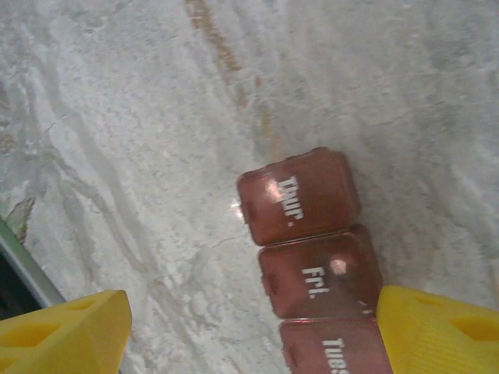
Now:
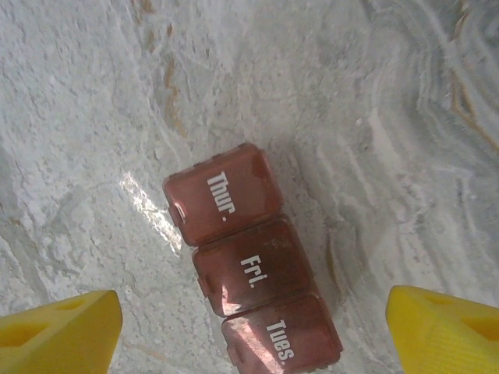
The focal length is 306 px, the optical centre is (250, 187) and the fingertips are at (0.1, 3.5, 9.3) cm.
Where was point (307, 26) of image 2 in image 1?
[409, 30]
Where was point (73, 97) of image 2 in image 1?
[185, 164]
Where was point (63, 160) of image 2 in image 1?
[187, 223]
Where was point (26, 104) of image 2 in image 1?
[150, 179]
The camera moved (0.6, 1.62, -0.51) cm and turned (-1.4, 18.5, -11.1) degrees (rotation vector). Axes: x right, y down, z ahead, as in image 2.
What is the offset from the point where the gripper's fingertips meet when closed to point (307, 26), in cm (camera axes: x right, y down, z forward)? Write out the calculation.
In image 1: (409, 30)
Lens distortion: small
Corrected for the turn = (409, 30) rotated by (1.4, -18.5, 11.1) degrees = (324, 60)
Parallax in y = 60 - 26 = 34 px
Pixels from centre = 60 - 187 = -127 px
Depth = (focal length · move down - pixels from centre · move ahead) / parallax = (306 · 1.62 - (-127) · (-0.51)) / 34 = (495.72 - 64.77) / 34 = 430.95 / 34 = 12.7 cm
Right of the camera = (x - centre x) · depth / focal length = (307 - 250) · 12.7 / 306 = 2.4 cm
Down from the camera = (y - centre y) · depth / focal length = (26 - 187) · 12.7 / 306 = -6.7 cm
Offset = (right, down, depth) - fingertips = (2.4, -6.7, 12.7) - (0.1, 3.5, 9.3) = (2.3, -10.2, 3.4) cm
Would closing now pinch that exact spot? no
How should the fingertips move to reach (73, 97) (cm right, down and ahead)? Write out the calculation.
In image 1: (185, 164)
Lens distortion: small
Corrected for the turn = (185, 164) rotated by (1.4, -18.5, 11.1) degrees = (78, 129)
Parallax in y = 129 - 97 = 32 px
Pixels from centre = 129 - 187 = -58 px
Depth = (focal length · move down - pixels from centre · move ahead) / parallax = (306 · 1.62 - (-58) · (-0.51)) / 32 = (495.72 - 29.58) / 32 = 466.14 / 32 = 14.6 cm
Right of the camera ≈ -8.6 cm
Down from the camera ≈ -4.4 cm
Offset = (right, down, depth) - fingertips = (-8.6, -4.4, 14.6) - (0.1, 3.5, 9.3) = (-8.7, -7.9, 5.3) cm
Would closing now pinch that exact spot? no
